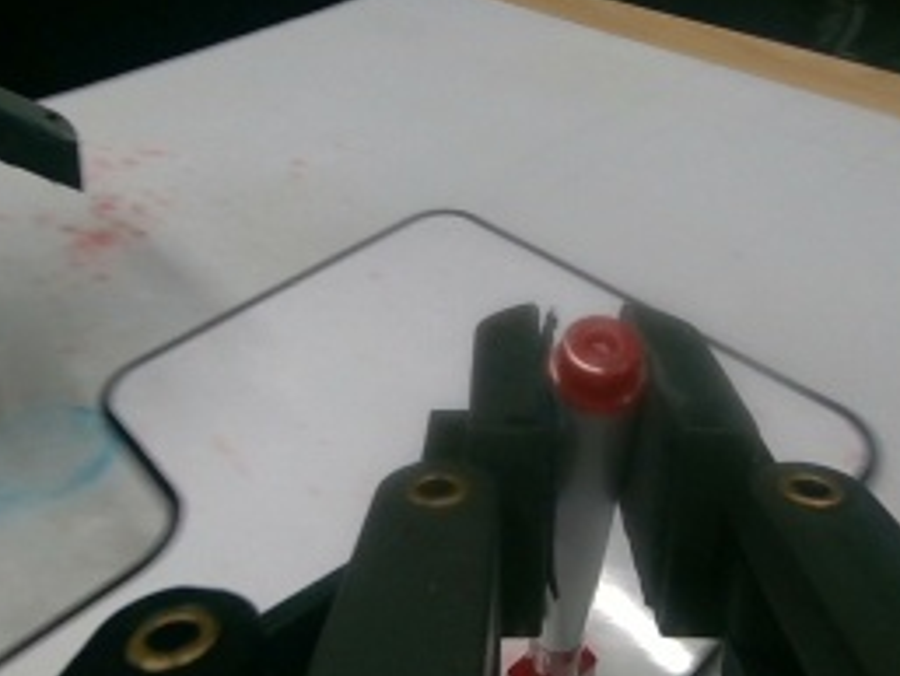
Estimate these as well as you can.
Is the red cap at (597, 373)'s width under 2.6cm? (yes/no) Yes
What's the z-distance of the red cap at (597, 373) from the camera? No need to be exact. 3in
